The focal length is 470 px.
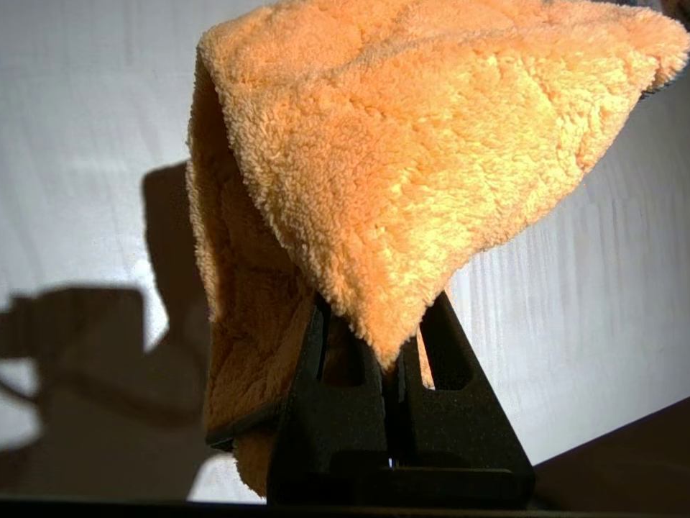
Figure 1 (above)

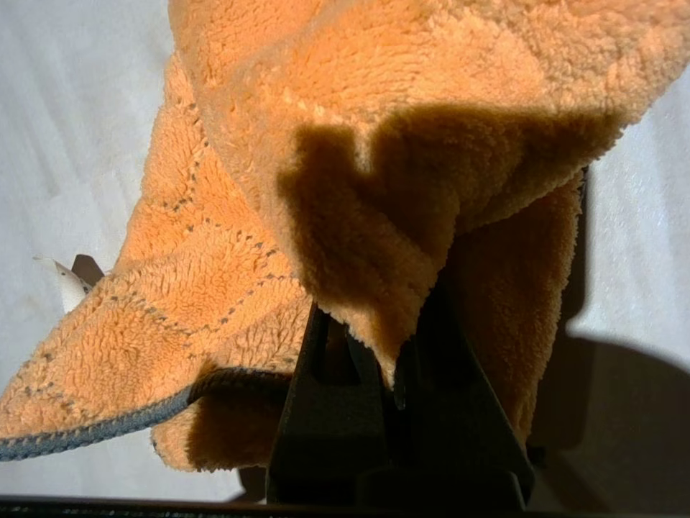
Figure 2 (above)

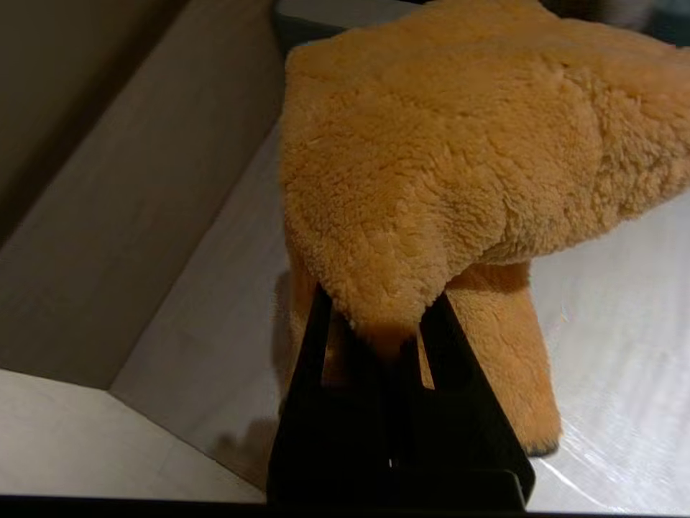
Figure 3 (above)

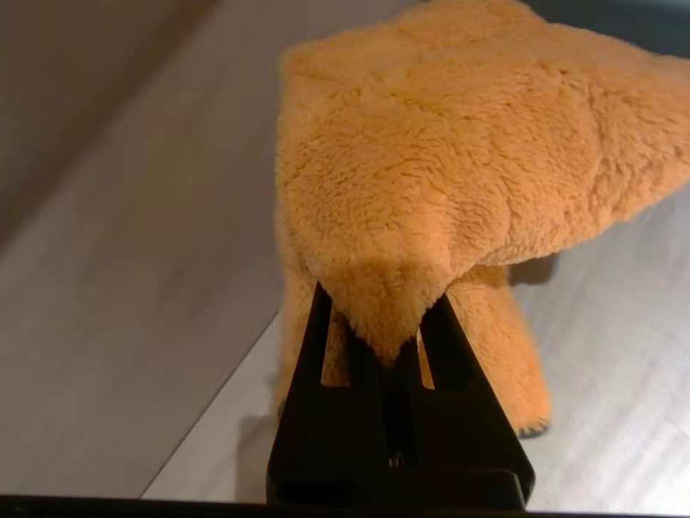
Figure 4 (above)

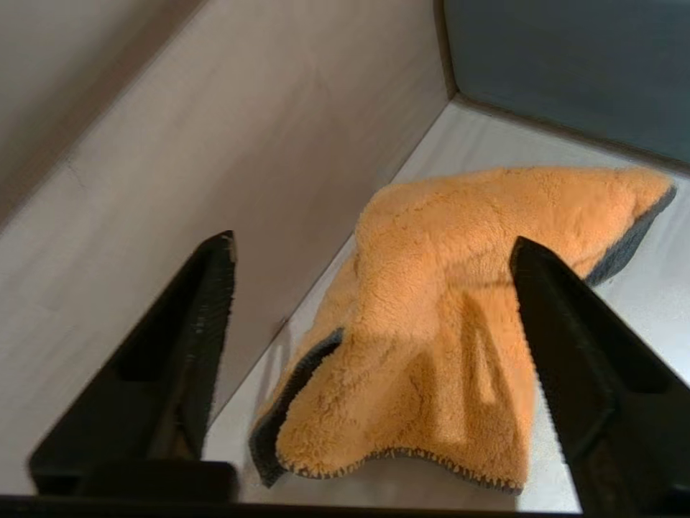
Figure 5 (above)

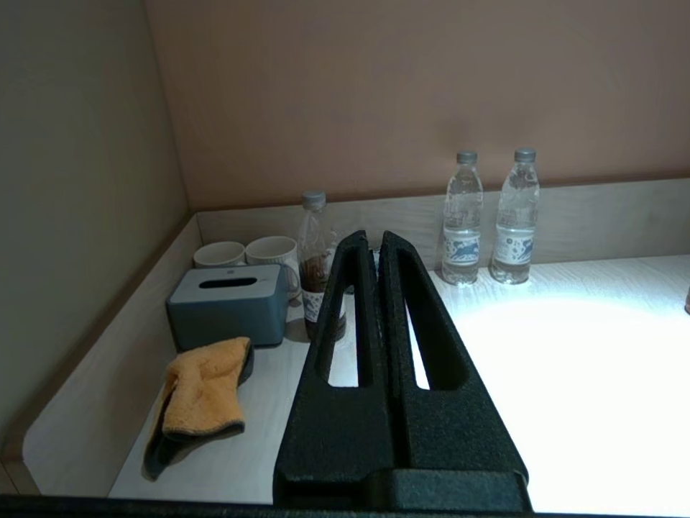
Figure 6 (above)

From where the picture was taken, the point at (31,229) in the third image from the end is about 6in away.
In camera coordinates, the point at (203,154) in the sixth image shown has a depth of 31in.
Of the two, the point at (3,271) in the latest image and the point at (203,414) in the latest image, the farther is the point at (203,414) in the latest image.
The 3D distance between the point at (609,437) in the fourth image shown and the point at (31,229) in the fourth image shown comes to 10in.
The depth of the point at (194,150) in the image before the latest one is 7in.
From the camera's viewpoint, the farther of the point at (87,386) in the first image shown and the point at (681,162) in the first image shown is the point at (681,162) in the first image shown.
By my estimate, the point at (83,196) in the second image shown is 6in from the camera.
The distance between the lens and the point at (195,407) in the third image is 14in.
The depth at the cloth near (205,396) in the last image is 23in.
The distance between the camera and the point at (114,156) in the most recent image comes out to 23in.
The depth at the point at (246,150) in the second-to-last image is 8in.
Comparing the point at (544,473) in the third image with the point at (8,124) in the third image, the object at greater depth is the point at (544,473) in the third image.
